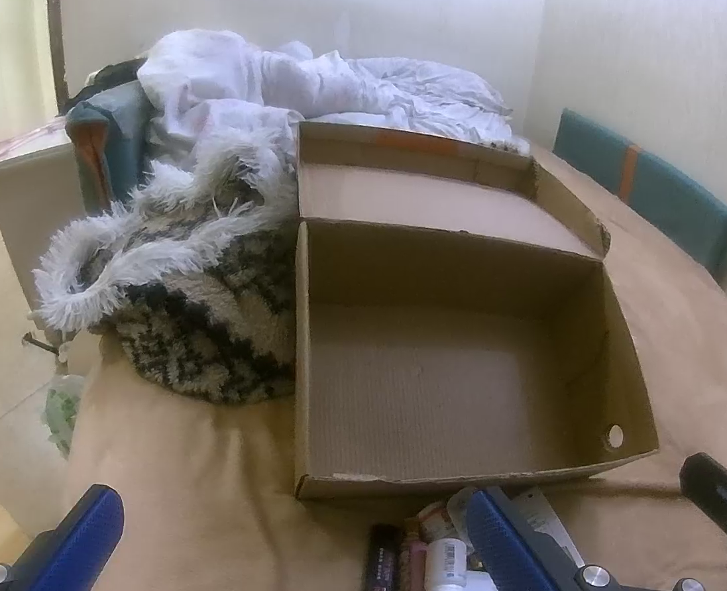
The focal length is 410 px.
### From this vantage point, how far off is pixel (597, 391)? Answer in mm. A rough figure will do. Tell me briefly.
Pixel (597, 391) has a depth from the camera of 334 millimetres.

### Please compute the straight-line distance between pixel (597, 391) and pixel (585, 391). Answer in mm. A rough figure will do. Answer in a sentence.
Measured point to point, pixel (597, 391) and pixel (585, 391) are 18 millimetres apart.

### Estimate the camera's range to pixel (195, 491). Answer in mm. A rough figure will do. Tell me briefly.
Pixel (195, 491) sits 247 millimetres from the camera.

